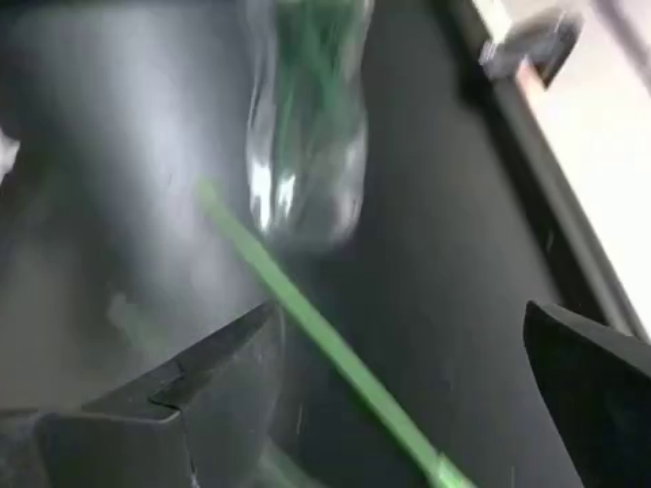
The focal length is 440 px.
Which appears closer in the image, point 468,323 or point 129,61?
point 468,323

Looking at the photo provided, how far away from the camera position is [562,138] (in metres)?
0.252

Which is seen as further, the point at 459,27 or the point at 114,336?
the point at 459,27

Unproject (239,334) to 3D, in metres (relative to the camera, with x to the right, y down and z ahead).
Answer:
(-0.016, 0.017, 0.087)

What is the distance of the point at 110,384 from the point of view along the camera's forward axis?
0.203 meters

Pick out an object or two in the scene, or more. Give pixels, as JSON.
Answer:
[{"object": "clear vase", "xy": [307, 136]}]

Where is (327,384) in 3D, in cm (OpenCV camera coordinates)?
(0.2, 6.5, 20.5)

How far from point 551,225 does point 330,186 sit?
13.2 cm

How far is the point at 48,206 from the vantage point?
0.238m

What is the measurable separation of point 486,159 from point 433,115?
0.044 m

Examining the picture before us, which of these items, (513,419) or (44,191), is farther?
(44,191)

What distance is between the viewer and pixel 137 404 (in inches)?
2.46

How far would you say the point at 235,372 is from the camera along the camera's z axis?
7.7 centimetres

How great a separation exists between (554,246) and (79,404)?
0.809 ft

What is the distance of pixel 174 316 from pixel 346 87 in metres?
0.133

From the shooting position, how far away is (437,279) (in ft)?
0.747

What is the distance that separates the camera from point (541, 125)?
0.254 m

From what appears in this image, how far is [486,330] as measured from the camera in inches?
8.55
